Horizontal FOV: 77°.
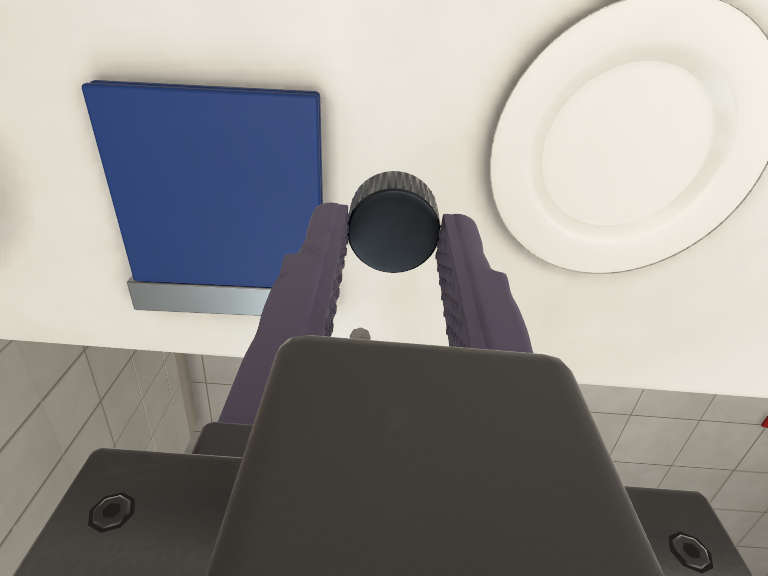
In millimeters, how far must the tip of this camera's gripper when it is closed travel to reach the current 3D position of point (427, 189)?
19

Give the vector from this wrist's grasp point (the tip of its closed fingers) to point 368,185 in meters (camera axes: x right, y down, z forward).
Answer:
(-0.009, -0.015, -0.002)

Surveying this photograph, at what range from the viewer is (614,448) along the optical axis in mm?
1826

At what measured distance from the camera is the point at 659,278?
1.381 feet

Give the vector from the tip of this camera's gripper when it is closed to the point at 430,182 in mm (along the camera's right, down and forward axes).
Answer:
(33, -62, 211)

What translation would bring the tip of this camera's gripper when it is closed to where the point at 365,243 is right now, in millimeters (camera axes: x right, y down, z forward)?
(-10, 4, -1)

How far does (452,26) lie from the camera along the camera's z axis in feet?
1.052

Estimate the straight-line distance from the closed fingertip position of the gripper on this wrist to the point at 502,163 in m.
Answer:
0.218

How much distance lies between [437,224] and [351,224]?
0.029m

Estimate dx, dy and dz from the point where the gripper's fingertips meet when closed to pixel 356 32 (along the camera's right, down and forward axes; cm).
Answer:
(-2.2, -15.0, 15.6)

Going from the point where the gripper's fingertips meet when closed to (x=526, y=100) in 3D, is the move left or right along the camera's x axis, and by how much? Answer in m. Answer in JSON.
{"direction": "right", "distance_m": 0.094}

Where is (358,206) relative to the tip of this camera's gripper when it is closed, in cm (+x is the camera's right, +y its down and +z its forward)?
(-1.2, -0.7, -0.8)

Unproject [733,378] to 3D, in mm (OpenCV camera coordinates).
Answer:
(345, 89, 481)

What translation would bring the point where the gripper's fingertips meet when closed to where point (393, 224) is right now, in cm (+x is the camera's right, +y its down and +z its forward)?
(0.0, -0.2, -0.5)

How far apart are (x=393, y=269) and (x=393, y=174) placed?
0.108ft

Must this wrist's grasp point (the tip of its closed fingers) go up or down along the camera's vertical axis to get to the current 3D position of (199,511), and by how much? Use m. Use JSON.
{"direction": "down", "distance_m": 0.045}

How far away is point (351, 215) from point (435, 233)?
0.029m

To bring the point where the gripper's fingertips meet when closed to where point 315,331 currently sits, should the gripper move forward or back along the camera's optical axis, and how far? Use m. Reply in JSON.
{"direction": "back", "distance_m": 0.064}

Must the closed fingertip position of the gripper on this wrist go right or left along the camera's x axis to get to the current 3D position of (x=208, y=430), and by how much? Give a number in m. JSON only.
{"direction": "left", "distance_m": 0.030}

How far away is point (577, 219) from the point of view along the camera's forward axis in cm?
38.7
